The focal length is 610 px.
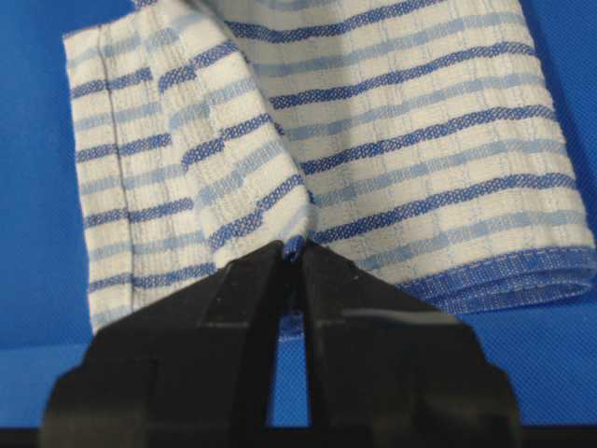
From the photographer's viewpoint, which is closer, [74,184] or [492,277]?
[492,277]

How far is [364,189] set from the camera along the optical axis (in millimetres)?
216

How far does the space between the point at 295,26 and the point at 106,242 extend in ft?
0.35

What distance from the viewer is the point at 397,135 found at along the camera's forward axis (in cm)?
21.9

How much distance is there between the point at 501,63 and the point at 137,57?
137 mm

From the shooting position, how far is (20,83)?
252 mm

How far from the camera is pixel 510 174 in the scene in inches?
7.93

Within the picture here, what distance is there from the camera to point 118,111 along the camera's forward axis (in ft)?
0.77

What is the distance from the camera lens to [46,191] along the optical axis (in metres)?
0.24

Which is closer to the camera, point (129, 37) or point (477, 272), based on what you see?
point (477, 272)

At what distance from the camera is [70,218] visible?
0.772 feet

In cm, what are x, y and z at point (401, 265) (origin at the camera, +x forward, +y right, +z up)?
(20.4, 3.6, -1.1)

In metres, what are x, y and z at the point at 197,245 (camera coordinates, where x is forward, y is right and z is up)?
(0.215, -0.034, -0.005)

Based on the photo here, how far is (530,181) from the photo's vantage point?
20.0 cm

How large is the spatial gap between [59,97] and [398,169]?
0.14 meters

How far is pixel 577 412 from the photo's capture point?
0.20 metres

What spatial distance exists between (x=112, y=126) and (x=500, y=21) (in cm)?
15.1

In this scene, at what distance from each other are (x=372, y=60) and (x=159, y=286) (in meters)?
0.12

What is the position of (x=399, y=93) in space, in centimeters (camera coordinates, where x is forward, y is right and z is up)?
(22.4, 3.9, 5.1)
